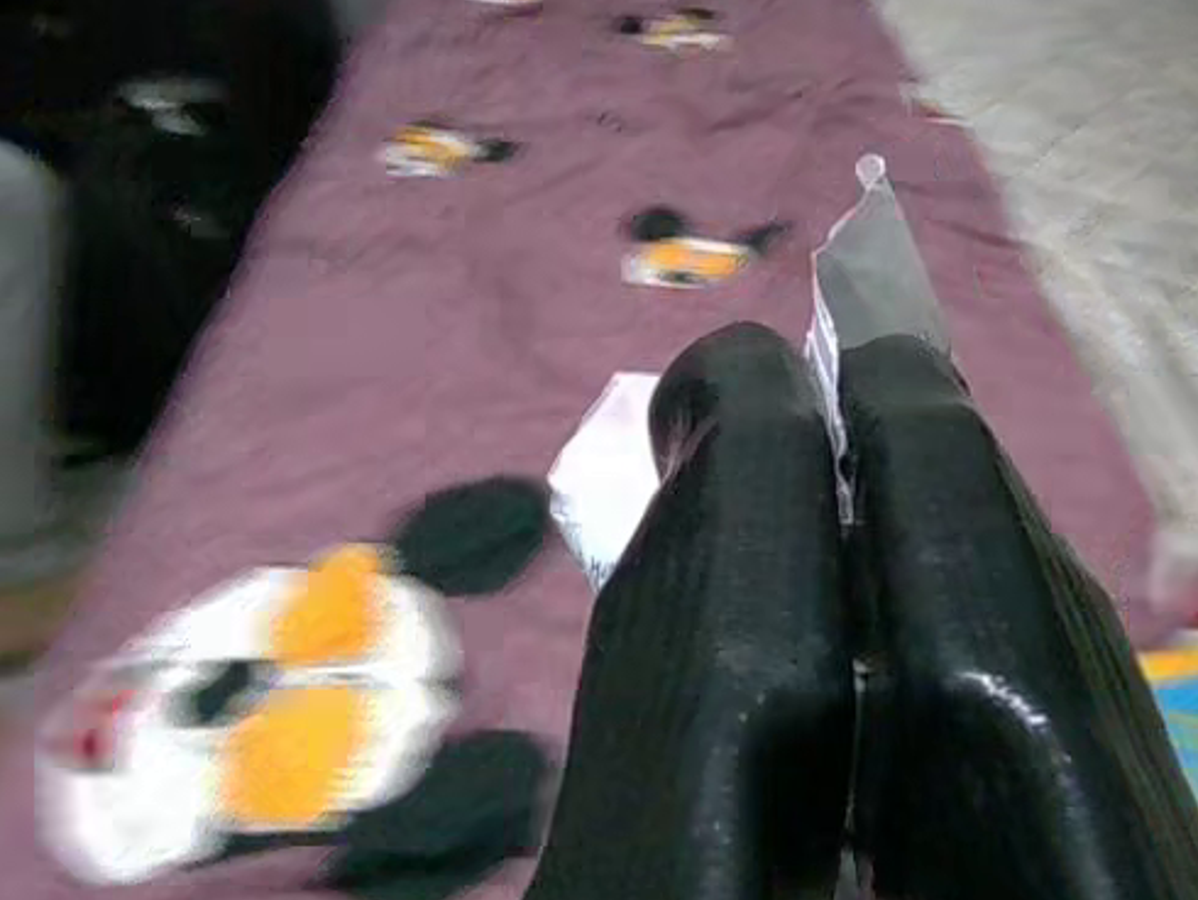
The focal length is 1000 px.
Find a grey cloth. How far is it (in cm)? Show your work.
Position in the image: (8, 196)
Edges: (7, 145), (7, 578)
Apparent span = 578 - 145 = 433 px
Actual span ≈ 38.7 cm
Distance from the camera = focal length * actual span / apparent span = 1000 * 38.7 / 433 = 89.4 cm
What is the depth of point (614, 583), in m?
0.07
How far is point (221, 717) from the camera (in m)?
0.45
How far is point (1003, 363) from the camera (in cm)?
60.9
